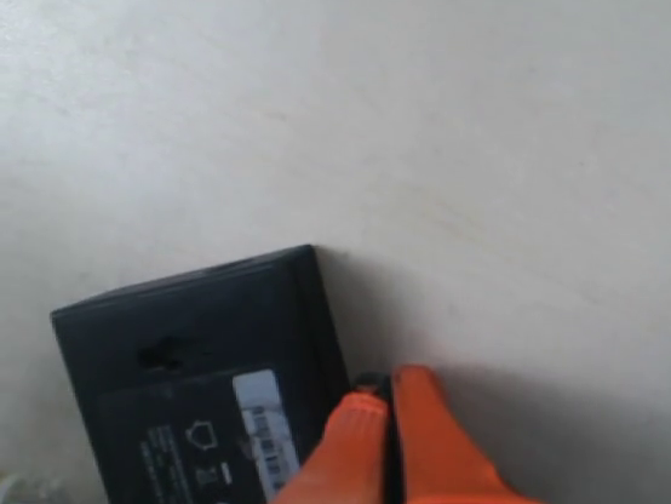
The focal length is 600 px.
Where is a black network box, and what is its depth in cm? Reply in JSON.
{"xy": [208, 374], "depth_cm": 11.7}
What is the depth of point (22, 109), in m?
0.15
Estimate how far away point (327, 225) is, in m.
0.14
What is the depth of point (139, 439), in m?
0.12
